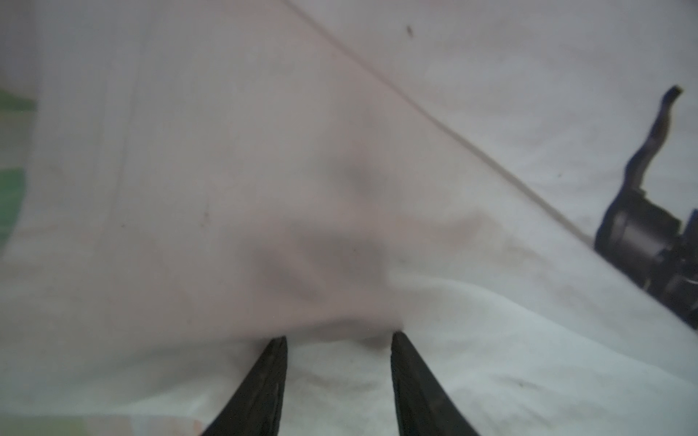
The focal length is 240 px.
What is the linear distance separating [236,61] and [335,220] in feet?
0.187

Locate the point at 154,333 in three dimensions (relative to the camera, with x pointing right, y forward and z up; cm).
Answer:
(-6.7, 8.8, -4.2)

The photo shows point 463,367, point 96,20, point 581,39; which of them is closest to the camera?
point 96,20

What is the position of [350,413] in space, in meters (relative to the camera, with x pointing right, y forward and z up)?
(0.005, 0.110, -0.086)

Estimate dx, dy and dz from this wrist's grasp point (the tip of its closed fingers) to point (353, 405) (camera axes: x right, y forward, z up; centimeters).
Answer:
(0.7, 1.6, -3.1)

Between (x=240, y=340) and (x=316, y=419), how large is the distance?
0.050 m

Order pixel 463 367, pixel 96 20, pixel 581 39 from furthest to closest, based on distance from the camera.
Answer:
pixel 463 367 > pixel 581 39 > pixel 96 20

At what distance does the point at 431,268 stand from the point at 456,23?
83 millimetres

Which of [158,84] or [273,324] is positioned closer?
[158,84]

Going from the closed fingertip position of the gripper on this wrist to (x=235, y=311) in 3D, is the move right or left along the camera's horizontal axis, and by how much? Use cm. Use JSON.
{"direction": "left", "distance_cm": 3.8}

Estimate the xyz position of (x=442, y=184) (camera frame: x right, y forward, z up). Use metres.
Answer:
(0.039, 0.093, 0.009)

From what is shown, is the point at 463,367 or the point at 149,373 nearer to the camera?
the point at 149,373

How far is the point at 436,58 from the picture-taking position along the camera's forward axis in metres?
0.084

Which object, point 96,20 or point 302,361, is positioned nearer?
point 96,20

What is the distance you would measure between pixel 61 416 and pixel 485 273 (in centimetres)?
17.0

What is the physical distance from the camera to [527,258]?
0.106m

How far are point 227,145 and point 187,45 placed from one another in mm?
28

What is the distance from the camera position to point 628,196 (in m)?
0.108

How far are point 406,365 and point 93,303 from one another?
10.6 centimetres

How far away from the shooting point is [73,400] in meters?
0.088

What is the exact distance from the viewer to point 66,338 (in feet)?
0.274

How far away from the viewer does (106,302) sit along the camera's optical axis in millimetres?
83

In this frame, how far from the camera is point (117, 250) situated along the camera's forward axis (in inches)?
3.17

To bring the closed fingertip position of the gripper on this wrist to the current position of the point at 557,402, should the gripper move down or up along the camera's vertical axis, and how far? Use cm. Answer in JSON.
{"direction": "down", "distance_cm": 4.1}

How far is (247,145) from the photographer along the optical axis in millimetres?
80

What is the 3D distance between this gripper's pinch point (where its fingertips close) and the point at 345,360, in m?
0.013

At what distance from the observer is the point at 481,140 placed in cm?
9.2
